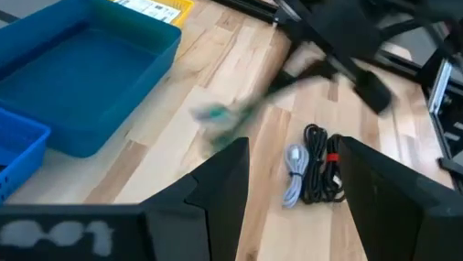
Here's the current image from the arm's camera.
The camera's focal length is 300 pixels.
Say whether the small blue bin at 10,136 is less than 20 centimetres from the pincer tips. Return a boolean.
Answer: false
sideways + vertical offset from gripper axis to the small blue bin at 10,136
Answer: 29.3 centimetres left, then 9.2 centimetres down
